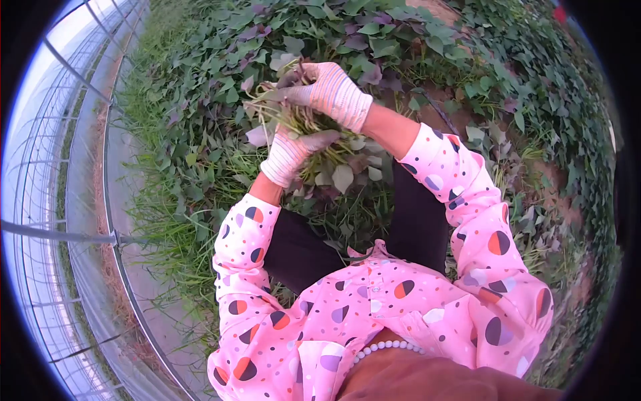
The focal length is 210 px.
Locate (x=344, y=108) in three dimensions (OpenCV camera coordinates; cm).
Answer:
(3.6, -11.4, 24.0)

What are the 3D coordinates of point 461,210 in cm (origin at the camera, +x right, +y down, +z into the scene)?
(21.3, 1.7, 24.6)

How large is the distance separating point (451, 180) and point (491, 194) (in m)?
0.069

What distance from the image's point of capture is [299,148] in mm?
299

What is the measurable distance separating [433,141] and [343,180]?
9.09 inches

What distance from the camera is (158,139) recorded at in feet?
2.382

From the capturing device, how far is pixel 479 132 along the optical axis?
0.613 m

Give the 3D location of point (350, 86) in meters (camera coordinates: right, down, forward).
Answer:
(0.043, -0.144, 0.235)

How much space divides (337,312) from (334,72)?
325mm

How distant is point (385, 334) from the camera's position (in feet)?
0.581

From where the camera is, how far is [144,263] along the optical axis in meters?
0.562

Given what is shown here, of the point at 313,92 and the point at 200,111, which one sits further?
the point at 200,111

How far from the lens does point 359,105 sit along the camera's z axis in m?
0.238

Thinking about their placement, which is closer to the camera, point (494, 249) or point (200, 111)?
point (494, 249)

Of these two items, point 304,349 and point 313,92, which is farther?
point 313,92

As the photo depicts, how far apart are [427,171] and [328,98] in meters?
0.169

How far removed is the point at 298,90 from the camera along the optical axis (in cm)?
23.8

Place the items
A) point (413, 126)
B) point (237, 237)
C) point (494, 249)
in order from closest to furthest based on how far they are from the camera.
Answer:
point (494, 249), point (413, 126), point (237, 237)

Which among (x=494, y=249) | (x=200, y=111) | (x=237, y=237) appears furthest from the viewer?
(x=200, y=111)

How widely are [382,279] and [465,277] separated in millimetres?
134

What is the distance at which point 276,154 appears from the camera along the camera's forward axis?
1.021 feet

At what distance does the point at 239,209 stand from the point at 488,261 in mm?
375

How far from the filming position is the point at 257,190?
0.328 metres
